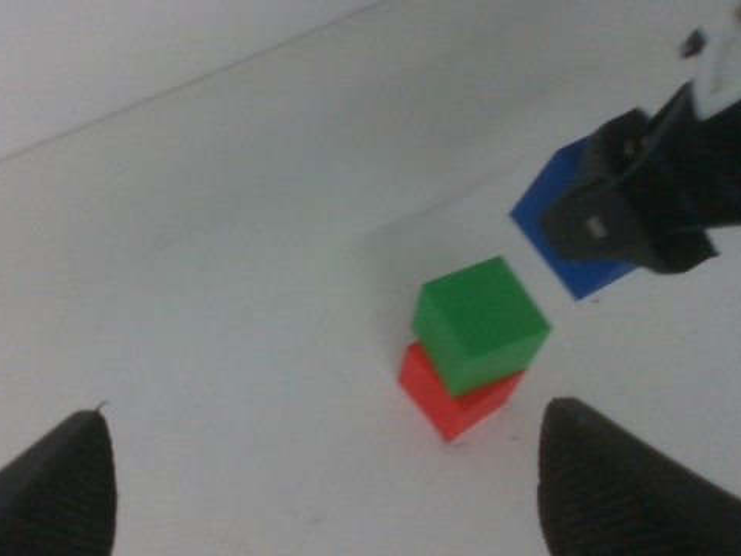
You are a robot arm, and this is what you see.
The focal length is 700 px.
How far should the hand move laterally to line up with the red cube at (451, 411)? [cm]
Right by 8.4 centimetres
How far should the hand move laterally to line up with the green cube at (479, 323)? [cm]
Right by 9.0 centimetres
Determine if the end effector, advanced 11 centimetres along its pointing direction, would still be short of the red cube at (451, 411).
Yes
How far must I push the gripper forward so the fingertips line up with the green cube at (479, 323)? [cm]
23.6 centimetres
